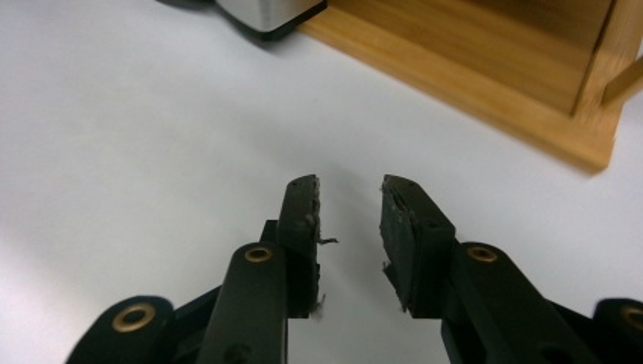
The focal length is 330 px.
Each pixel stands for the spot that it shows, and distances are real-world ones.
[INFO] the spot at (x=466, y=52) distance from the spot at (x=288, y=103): 0.107 m
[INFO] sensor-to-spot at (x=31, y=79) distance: 0.175 m
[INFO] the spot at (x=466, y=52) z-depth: 0.189 m
